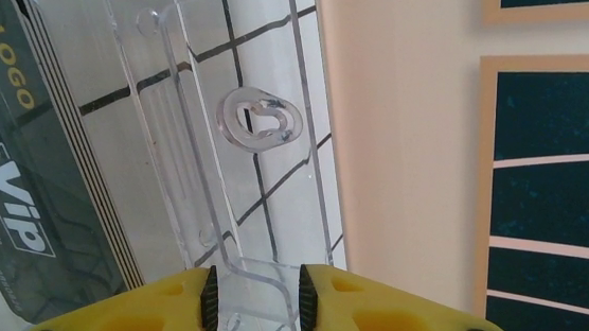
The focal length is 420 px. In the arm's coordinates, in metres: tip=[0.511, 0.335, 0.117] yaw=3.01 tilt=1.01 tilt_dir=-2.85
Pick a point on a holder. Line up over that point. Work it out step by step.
Holder: at (229, 34)
Where the gripper would land: (35, 219)
Offset right in the picture ≈ 0.109 m
Offset up in the picture ≈ 0.074 m
Picture right, in the arm's axes = (cos(yaw), sin(yaw)) = (cos(3.01), sin(3.01)) = (-0.991, 0.131)
Picture up, in the arm's axes = (-sin(yaw), cos(yaw)) = (-0.131, -0.991)
Move = offset right * picture right + offset up * picture up = 0.109 * (-0.991, 0.131) + 0.074 * (-0.131, -0.991) = (-0.118, -0.059) m
New position = tip + move = (0.511, 0.335) + (-0.118, -0.059) = (0.393, 0.276) m
Length of the move = sqrt((-0.118)^2 + (-0.059)^2) = 0.132 m
Lined up already (within 0.02 m)? 0.132 >= 0.02, so no
